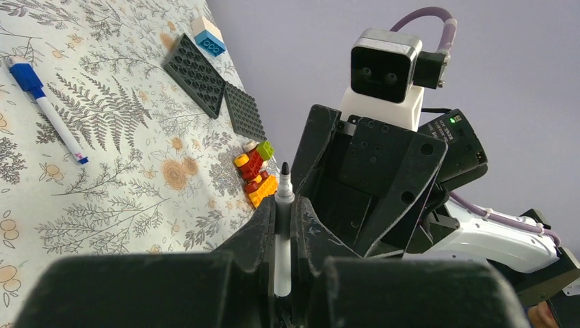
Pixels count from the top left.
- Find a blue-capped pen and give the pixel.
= [51, 113]
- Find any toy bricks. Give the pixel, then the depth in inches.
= [257, 171], 22.6 inches
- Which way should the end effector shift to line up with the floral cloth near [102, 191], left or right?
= left
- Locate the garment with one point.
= no garment in this image
